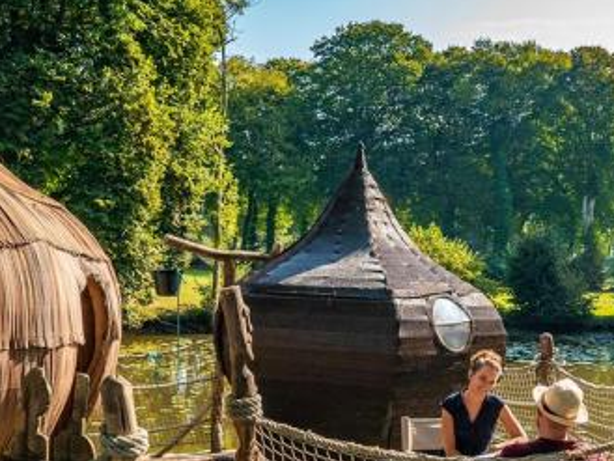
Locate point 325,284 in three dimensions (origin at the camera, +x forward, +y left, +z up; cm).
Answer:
(805, -20, -58)

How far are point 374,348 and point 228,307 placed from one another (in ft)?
11.8

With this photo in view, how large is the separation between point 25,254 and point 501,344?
5.57 metres

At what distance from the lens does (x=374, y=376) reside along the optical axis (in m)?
7.64

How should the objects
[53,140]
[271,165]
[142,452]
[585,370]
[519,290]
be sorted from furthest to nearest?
[271,165]
[519,290]
[585,370]
[53,140]
[142,452]

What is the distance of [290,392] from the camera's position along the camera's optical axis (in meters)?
8.02

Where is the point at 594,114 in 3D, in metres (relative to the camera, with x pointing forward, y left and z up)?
(42.20, -15.71, 6.25)

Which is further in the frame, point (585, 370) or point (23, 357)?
point (585, 370)

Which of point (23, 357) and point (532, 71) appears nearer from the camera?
point (23, 357)

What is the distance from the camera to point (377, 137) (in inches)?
1650

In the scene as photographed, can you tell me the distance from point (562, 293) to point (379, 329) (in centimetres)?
2238

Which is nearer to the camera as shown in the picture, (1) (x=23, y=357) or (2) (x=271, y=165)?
(1) (x=23, y=357)

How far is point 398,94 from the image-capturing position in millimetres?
41959

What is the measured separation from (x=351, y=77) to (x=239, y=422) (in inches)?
1513

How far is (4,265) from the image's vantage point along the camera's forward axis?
15.8 ft

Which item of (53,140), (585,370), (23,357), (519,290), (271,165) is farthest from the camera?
(271,165)

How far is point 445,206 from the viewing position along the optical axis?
43.0 metres

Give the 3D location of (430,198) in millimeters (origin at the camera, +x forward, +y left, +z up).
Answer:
(42954, -6904, 1722)

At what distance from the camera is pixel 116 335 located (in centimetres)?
626

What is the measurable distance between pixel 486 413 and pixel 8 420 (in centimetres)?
320

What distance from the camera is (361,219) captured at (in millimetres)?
9033

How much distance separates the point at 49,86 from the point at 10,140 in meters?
1.35

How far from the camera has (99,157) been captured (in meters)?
15.2
